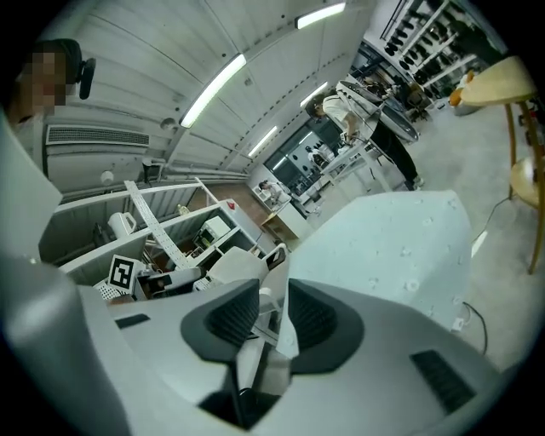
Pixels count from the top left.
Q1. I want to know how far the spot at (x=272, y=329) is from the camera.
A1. 112.0 cm

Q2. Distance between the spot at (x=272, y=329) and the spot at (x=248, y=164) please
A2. 490.0 cm

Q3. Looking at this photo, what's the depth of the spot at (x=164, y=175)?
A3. 173.5 cm

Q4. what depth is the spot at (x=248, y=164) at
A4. 470.5 cm

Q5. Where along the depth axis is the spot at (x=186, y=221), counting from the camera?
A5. 129.8 cm

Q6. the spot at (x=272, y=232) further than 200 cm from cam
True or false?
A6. True

